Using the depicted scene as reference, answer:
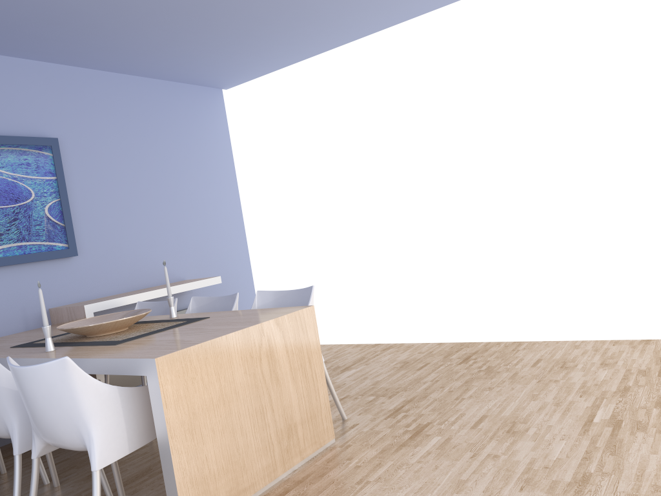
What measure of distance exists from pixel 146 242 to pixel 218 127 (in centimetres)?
153

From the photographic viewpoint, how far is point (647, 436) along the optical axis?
2453 mm

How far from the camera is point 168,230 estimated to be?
16.9ft

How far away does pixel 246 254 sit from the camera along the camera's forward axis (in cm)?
594

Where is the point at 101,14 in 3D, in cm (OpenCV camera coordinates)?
(-148, -151, 371)

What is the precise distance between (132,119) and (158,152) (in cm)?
35

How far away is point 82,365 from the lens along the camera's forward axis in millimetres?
2414

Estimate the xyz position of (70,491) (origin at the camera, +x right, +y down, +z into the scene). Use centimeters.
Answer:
(-130, 122, 287)

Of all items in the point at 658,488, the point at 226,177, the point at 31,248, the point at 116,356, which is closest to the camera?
the point at 658,488

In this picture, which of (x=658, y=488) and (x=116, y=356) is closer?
(x=658, y=488)

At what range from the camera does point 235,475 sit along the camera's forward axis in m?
2.39

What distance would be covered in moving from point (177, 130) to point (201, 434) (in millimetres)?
3722

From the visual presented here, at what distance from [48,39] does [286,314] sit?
2764 mm

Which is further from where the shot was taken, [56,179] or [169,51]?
[169,51]

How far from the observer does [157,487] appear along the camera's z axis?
274cm

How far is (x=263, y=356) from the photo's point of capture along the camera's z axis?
2.60m

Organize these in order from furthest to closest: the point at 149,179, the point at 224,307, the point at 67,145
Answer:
the point at 149,179
the point at 67,145
the point at 224,307

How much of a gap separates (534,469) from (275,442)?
111cm

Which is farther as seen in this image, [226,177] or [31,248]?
[226,177]

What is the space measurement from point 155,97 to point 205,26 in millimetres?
1260

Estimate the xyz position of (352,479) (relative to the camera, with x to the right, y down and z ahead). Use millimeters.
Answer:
(97, 1008, 2493)

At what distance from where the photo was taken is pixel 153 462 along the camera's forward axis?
10.1 feet

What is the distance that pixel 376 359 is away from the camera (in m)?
4.61
